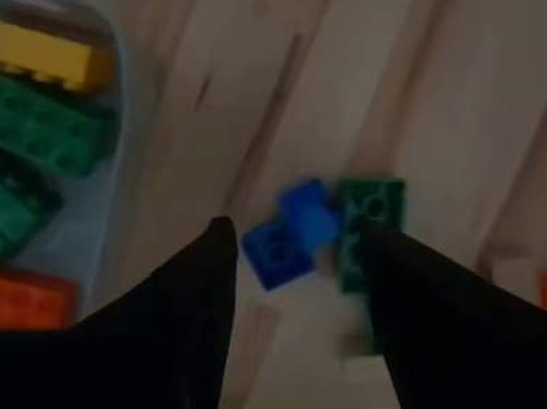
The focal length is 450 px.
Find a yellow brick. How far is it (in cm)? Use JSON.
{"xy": [8, 47], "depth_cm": 22.0}
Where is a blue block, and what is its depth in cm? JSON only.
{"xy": [281, 260], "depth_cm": 23.6}
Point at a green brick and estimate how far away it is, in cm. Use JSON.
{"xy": [36, 120], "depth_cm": 21.1}
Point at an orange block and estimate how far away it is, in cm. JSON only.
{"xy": [3, 299], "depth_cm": 24.6}
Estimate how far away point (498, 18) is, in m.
0.245
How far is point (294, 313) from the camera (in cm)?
26.6
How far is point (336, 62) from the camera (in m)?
0.251
